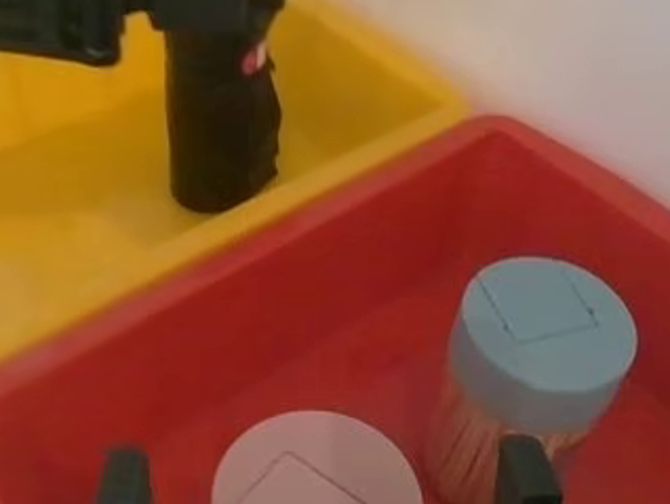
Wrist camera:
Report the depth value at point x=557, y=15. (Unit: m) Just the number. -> 0.316
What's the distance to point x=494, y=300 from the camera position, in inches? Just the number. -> 9.5
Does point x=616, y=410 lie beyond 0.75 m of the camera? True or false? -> false
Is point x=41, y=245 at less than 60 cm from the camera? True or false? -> true
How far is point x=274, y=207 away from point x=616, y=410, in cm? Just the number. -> 15.1
